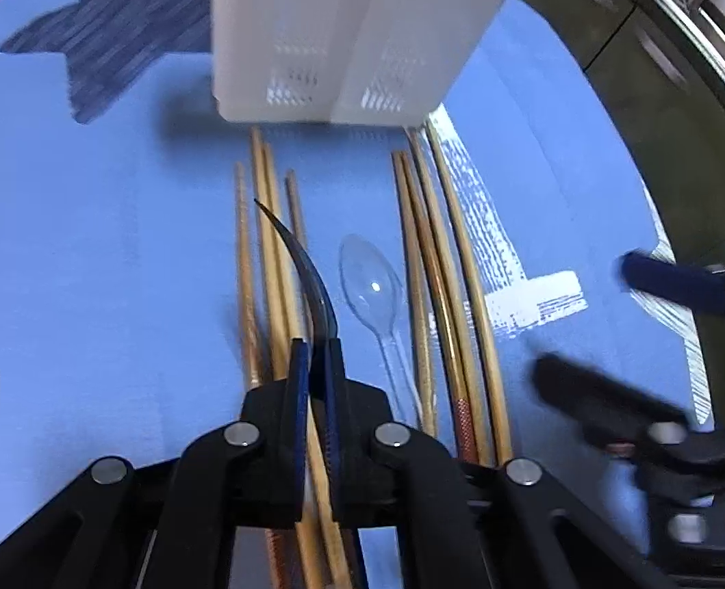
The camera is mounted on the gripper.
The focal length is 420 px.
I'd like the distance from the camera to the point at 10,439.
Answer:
Looks like 136 mm.
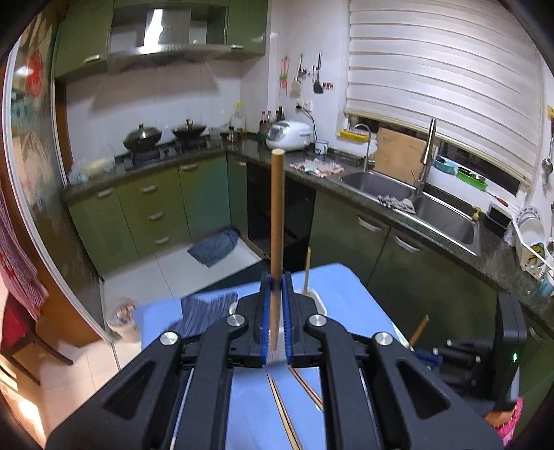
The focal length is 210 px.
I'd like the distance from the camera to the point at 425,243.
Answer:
Looks like 641 mm.
